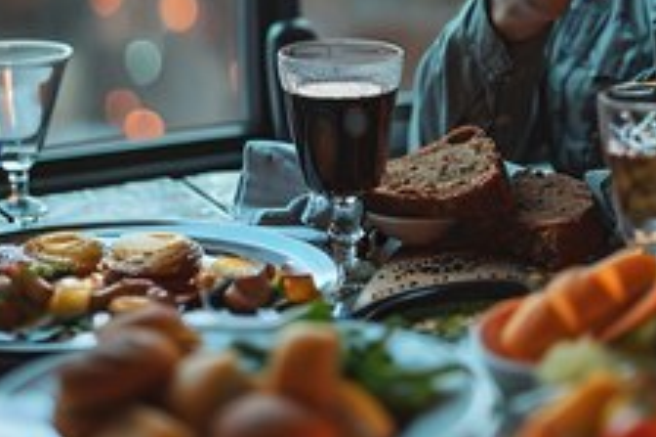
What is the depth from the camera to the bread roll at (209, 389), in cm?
109.1
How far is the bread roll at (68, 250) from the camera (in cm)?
156.9
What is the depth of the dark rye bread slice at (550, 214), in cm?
165.3
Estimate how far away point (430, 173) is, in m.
1.69
